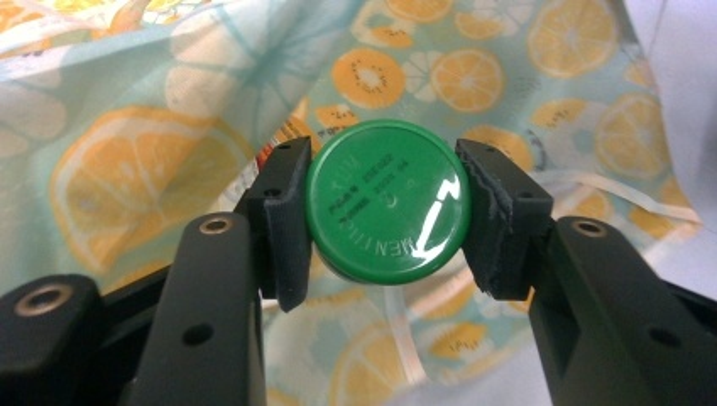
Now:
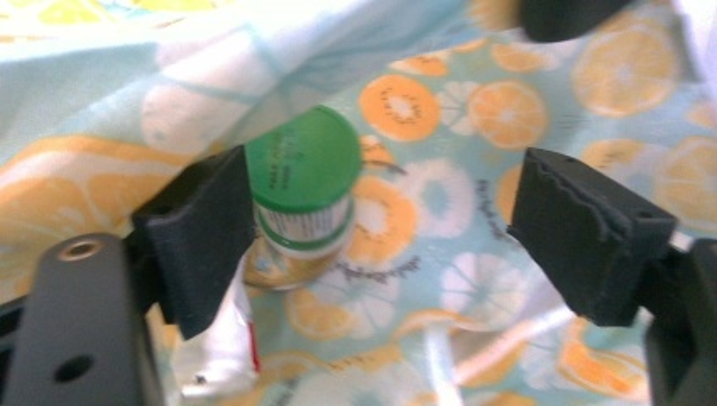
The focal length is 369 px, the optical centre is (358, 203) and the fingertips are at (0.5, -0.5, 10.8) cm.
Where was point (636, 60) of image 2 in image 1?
[582, 23]
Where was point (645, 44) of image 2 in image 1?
[588, 9]
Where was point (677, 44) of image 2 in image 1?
[615, 8]
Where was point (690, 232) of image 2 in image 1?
[625, 180]
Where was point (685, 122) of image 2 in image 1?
[623, 81]
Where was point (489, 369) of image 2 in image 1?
[446, 304]
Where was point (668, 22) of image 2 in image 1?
out of view
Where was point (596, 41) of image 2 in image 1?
[546, 7]
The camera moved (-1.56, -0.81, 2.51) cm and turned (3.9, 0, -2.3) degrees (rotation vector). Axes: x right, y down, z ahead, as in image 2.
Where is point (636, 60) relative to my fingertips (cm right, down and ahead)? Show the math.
In image 1: (582, 23)
Lens distortion: small
With the camera's turn undone = (582, 23) rotated by (-3.9, 0, 2.3) degrees = (582, 62)
Parallax in x = 582 - 636 = -54 px
Pixels from centre = 582 - 358 = 224 px
Depth = (focal length * move right - pixels from centre * move ahead) / parallax = (369 * (-1.56) - 224 * 2.51) / (-54) = (-575.64 - 562.24) / (-54) = -1137.88 / (-54) = 21.1 cm
Right of the camera ~ 16.1 cm
Down from the camera ~ -8.3 cm
Offset = (right, down, depth) - fingertips = (16.1, -8.3, 21.1) - (0.5, -0.5, 10.8) = (15.6, -7.8, 10.3) cm
Between the fingers? no
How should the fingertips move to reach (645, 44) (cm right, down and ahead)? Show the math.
In image 1: (588, 9)
Lens distortion: small
With the camera's turn undone = (588, 9) rotated by (-3.9, 0, 2.3) degrees = (588, 49)
Parallax in x = 588 - 645 = -57 px
Pixels from centre = 588 - 358 = 230 px
Depth = (focal length * move right - pixels from centre * move ahead) / parallax = (369 * (-1.56) - 230 * 2.51) / (-57) = (-575.64 - 577.3) / (-57) = -1152.94 / (-57) = 20.2 cm
Right of the camera ~ 15.9 cm
Down from the camera ~ -8.8 cm
Offset = (right, down, depth) - fingertips = (15.9, -8.8, 20.2) - (0.5, -0.5, 10.8) = (15.4, -8.3, 9.4) cm
Between the fingers? no
